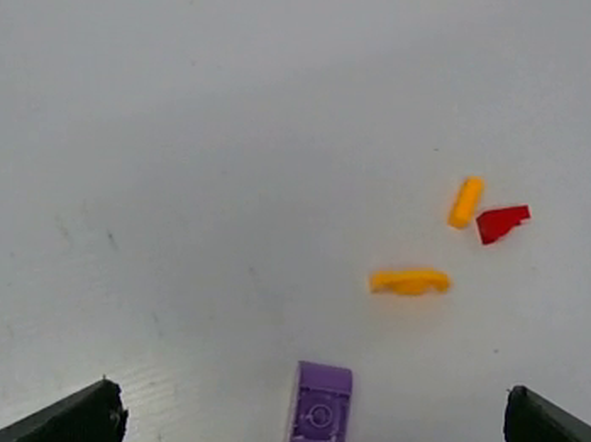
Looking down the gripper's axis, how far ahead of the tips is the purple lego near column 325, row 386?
13.0 cm.
